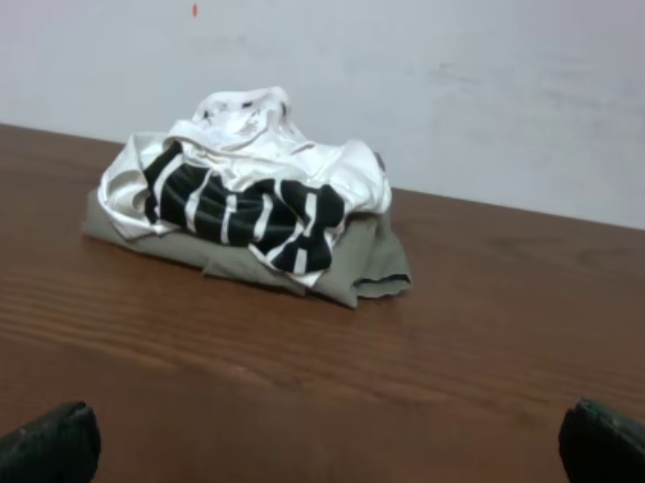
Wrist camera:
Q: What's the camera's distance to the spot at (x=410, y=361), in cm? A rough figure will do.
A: 35 cm
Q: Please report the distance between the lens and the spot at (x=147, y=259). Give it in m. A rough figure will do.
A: 0.41 m
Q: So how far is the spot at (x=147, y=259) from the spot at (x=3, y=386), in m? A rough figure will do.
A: 0.15 m
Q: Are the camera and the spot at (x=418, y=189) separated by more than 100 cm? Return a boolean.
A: false
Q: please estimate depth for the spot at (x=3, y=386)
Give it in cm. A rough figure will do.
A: 29 cm
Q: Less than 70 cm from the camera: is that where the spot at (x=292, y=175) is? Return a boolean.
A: true
